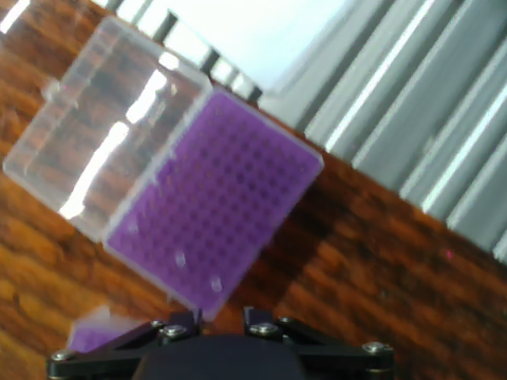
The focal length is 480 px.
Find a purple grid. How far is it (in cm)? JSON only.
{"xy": [203, 217], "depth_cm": 28.9}
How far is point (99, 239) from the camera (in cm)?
33.2
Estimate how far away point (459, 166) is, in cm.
33.3
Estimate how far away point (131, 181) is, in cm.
33.3
